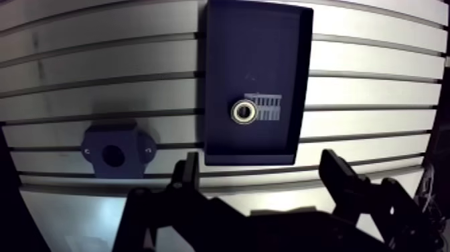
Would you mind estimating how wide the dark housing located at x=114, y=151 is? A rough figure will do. About 0.03 metres across.
